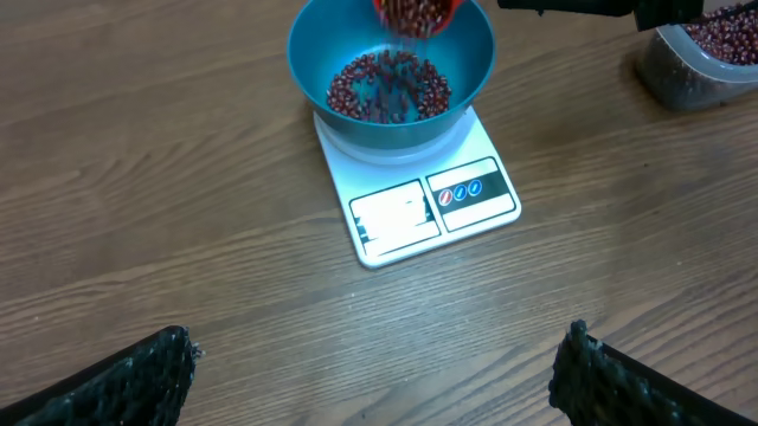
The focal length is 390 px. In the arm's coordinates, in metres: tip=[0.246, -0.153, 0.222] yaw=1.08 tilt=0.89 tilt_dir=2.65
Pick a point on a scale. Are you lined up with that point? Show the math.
Scale: at (428, 194)
Where the gripper would land if it went straight down: (379, 378)
Error right in the image: about 0.043 m
Error up in the image: about 0.151 m
Image right, in the arm's axes = (cos(yaw), sin(yaw)) = (cos(1.08), sin(1.08)) = (0.471, 0.882)
Image up, in the arm's axes = (-sin(yaw), cos(yaw)) = (-0.882, 0.471)
Move = error right * image right + error up * image up = 0.043 * (0.471, 0.882) + 0.151 * (-0.882, 0.471) = (-0.113, 0.109) m
New position = tip + move = (0.246, -0.153) + (-0.113, 0.109) = (0.133, -0.044) m
Distance to move = sqrt((-0.113)^2 + 0.109^2) = 0.157 m
Lined up (within 0.02 m)? 0.157 >= 0.02, so no
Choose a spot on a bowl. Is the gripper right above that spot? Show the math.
Bowl: at (338, 33)
Where the gripper would land if it went straight down: (379, 378)
Error right in the image: about -0.039 m
Error up in the image: about 0.294 m
Image right, in the arm's axes = (cos(yaw), sin(yaw)) = (cos(1.08), sin(1.08)) = (0.471, 0.882)
Image up, in the arm's axes = (-sin(yaw), cos(yaw)) = (-0.882, 0.471)
Move = error right * image right + error up * image up = -0.039 * (0.471, 0.882) + 0.294 * (-0.882, 0.471) = (-0.278, 0.104) m
New position = tip + move = (0.246, -0.153) + (-0.278, 0.104) = (-0.032, -0.049) m
Distance to move = sqrt((-0.278)^2 + 0.104^2) = 0.297 m
Lined up (within 0.02 m)? 0.297 >= 0.02, so no
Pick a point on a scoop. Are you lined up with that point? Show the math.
Scoop: at (445, 23)
Where the gripper would land if it went straight down: (379, 378)
Error right in the image: about 0.049 m
Error up in the image: about 0.240 m
Image right, in the arm's axes = (cos(yaw), sin(yaw)) = (cos(1.08), sin(1.08)) = (0.471, 0.882)
Image up, in the arm's axes = (-sin(yaw), cos(yaw)) = (-0.882, 0.471)
Move = error right * image right + error up * image up = 0.049 * (0.471, 0.882) + 0.240 * (-0.882, 0.471) = (-0.189, 0.156) m
New position = tip + move = (0.246, -0.153) + (-0.189, 0.156) = (0.057, 0.003) m
Distance to move = sqrt((-0.189)^2 + 0.156^2) = 0.245 m
Lined up (within 0.02 m)? 0.245 >= 0.02, so no
